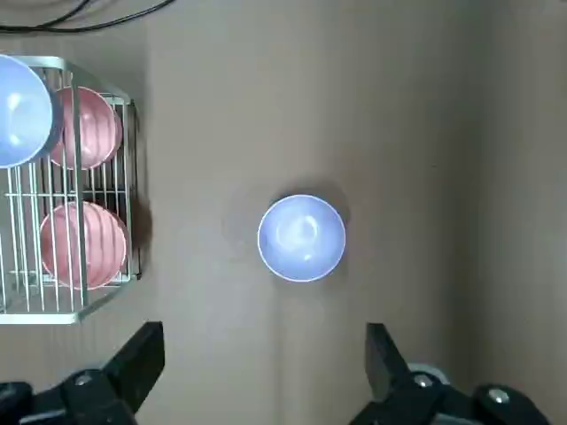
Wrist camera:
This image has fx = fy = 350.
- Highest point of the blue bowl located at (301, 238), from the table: 4.7 centimeters
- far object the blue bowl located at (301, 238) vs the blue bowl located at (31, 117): the blue bowl located at (301, 238)
